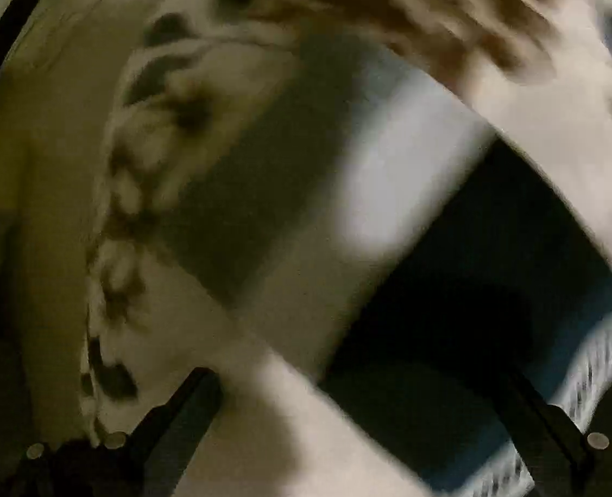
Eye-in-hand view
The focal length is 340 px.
Can you tell how far the spot at (x=494, y=239) is from the camera?
[1] 0.11 m
[2] 0.20 m
[3] 0.03 m
[4] 0.06 m
Answer: 1
Could you estimate how far the spot at (x=483, y=424) is from the camera?
[1] 0.06 m
[2] 0.18 m
[3] 0.10 m
[4] 0.31 m
Answer: 3
What is the Euclidean distance between the spot at (x=292, y=86) and the spot at (x=483, y=424)?
[1] 0.15 m
[2] 0.25 m
Answer: 1
Distance of the spot at (x=610, y=100) from the lens?
[1] 0.14 m
[2] 0.27 m
[3] 0.07 m
[4] 0.03 m
Answer: 1
